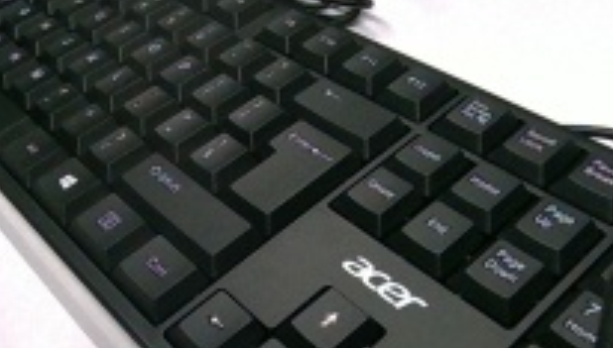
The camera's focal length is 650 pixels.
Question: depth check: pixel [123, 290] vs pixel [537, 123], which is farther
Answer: Pixel [537, 123]

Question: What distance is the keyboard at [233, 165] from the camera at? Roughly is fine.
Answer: 19cm

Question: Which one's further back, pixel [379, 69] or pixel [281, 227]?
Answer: Pixel [379, 69]

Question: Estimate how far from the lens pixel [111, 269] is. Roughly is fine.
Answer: 17cm

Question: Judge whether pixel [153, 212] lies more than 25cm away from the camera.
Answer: No

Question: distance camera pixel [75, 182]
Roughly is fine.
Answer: 19cm

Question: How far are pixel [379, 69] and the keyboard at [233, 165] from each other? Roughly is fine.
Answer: 6cm

